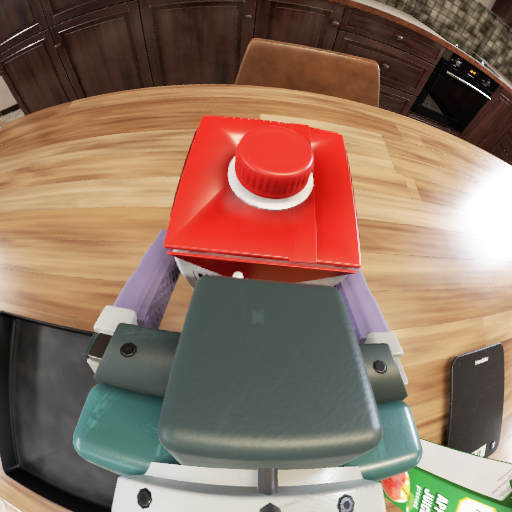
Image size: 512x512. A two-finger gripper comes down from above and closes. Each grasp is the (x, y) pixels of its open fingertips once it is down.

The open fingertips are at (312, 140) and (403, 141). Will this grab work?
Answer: No

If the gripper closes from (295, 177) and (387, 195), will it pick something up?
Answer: No

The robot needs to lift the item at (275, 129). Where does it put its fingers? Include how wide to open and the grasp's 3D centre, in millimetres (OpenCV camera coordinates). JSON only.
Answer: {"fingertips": [[206, 160], [335, 185]], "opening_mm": 48, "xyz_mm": [6, -30, 86]}

